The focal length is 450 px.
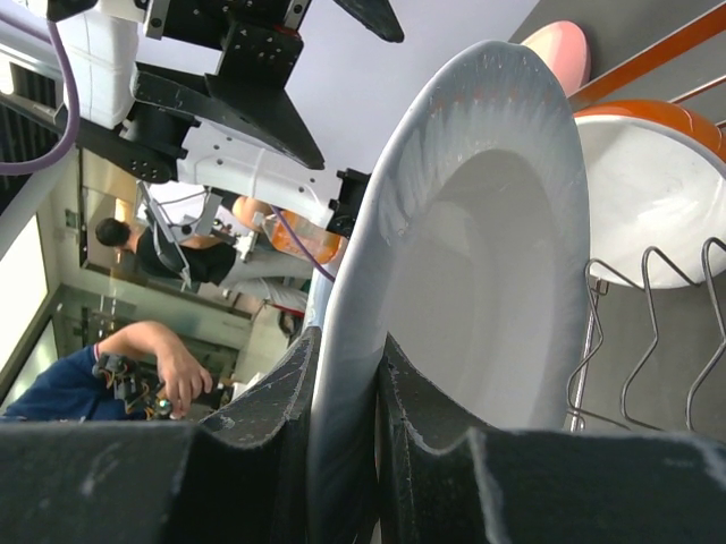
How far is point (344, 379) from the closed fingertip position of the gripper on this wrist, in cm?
5.2

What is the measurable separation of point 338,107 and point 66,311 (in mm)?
5068

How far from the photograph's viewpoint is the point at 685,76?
32.4 cm

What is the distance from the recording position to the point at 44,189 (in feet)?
13.09

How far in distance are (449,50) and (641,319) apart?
58.9cm

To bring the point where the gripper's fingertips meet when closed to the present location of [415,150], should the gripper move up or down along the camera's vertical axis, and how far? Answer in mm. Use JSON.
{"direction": "up", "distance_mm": 52}

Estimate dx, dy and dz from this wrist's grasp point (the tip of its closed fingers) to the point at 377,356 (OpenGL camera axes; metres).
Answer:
(0.007, 0.001, 0.044)

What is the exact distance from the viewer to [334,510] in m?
0.10

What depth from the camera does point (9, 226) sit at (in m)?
3.75

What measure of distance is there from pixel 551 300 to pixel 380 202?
0.489 feet

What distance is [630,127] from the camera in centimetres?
22.7

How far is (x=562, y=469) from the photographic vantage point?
3.3 cm

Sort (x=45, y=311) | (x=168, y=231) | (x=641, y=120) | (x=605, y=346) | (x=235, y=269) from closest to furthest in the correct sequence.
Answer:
(x=641, y=120) → (x=605, y=346) → (x=168, y=231) → (x=235, y=269) → (x=45, y=311)

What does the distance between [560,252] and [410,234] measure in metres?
0.13

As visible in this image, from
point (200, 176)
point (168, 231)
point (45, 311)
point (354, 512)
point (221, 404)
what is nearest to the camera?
point (354, 512)

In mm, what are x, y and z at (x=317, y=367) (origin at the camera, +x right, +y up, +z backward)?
(-11, -22, -104)

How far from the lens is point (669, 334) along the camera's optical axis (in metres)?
0.27

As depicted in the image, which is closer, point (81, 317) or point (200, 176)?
point (200, 176)

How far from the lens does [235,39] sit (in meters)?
0.27

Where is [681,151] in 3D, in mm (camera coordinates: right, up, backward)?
(155, 61, -214)

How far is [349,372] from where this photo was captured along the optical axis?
0.10 m

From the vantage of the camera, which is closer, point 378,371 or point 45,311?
point 378,371

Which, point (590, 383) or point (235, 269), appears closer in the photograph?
point (590, 383)

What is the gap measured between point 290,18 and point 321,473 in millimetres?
283

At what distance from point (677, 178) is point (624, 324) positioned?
0.390 feet

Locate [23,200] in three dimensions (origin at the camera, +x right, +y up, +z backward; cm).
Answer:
(-297.4, 66.5, -384.6)

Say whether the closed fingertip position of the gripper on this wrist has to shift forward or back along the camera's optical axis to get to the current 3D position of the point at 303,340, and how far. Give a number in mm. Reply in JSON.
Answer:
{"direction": "back", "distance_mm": 21}
